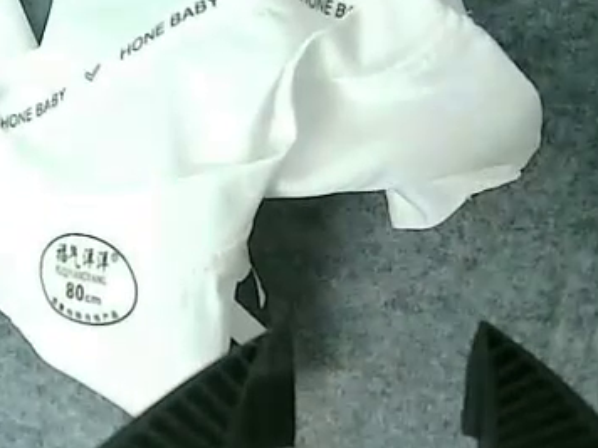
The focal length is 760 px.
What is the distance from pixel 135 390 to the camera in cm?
18.2

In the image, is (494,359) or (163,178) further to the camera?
(163,178)

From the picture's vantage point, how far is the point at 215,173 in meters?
0.174

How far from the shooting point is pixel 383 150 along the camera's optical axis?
0.196m

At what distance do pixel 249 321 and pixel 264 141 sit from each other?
0.056 meters

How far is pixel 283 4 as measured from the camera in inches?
7.05

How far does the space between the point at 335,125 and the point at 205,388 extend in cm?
9.3

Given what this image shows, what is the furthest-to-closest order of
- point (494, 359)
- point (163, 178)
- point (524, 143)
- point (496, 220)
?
point (496, 220) > point (524, 143) > point (163, 178) > point (494, 359)

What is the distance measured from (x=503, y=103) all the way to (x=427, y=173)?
0.088ft

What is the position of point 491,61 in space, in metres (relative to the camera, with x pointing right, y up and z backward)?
(0.050, 0.042, -0.194)

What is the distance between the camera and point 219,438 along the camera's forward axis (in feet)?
0.343

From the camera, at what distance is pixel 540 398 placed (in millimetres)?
108

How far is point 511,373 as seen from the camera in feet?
0.377

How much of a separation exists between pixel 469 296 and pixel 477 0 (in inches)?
3.55

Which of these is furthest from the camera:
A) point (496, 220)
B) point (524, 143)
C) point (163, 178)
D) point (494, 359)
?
point (496, 220)

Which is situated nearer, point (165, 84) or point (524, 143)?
point (165, 84)

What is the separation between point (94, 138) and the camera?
0.185 meters

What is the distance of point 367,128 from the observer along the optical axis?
19.4cm

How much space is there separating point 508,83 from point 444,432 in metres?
0.113

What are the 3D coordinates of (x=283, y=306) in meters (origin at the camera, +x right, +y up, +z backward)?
(-0.005, -0.027, -0.246)

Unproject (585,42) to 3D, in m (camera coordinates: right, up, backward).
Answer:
(0.084, 0.054, -0.220)

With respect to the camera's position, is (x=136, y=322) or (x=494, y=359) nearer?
(x=494, y=359)

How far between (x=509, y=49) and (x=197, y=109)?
4.06 inches
